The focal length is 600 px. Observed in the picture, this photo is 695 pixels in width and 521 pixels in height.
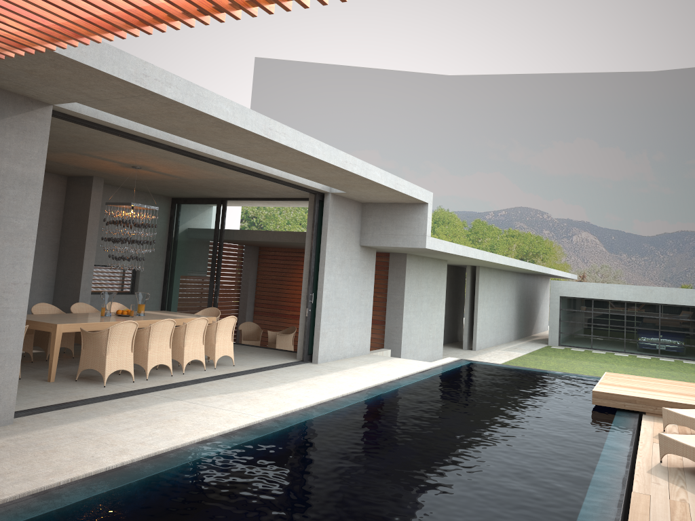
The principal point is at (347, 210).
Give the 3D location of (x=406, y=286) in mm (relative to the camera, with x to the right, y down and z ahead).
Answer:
(1509, 1943, 15241)

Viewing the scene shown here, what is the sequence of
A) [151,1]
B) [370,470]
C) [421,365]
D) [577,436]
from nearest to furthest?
1. [151,1]
2. [370,470]
3. [577,436]
4. [421,365]

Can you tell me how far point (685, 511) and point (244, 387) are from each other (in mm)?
5638

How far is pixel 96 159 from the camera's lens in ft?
31.7

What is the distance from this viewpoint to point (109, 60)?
513 cm

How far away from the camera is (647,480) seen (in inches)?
220

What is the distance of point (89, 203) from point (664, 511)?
1044 cm

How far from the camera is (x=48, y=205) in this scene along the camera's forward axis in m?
11.6

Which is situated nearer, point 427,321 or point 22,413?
point 22,413

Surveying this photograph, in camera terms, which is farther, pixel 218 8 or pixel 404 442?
pixel 404 442

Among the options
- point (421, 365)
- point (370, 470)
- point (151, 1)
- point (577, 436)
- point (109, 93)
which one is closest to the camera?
point (151, 1)

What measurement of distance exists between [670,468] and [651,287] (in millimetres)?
20219

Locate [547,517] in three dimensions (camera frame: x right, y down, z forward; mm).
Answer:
(1511, 2322, 4533)

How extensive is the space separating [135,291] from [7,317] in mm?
7947

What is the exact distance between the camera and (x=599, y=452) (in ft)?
21.2

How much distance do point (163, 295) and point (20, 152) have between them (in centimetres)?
875

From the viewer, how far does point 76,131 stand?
7577mm

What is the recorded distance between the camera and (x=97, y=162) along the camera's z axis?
32.6 feet

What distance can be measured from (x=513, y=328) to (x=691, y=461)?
20.6m

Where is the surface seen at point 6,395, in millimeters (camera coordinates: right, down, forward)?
(-3359, 1823, 5907)

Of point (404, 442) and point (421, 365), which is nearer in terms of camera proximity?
point (404, 442)

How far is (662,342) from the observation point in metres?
23.8

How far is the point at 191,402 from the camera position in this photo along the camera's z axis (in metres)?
7.45
